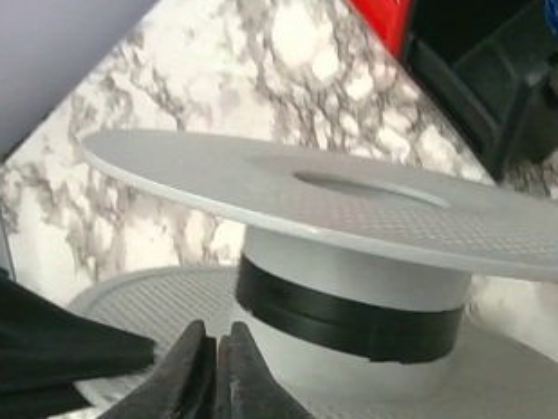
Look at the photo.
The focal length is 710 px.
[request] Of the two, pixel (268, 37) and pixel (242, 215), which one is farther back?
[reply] pixel (268, 37)
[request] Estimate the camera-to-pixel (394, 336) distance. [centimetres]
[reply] 21.5
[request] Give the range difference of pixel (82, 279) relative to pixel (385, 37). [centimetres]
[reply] 12.9
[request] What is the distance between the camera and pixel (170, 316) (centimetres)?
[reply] 25.8
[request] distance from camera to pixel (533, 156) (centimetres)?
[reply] 41.0
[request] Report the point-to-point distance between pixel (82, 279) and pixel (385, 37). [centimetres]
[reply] 32.8
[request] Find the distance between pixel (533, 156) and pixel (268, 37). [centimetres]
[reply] 27.7
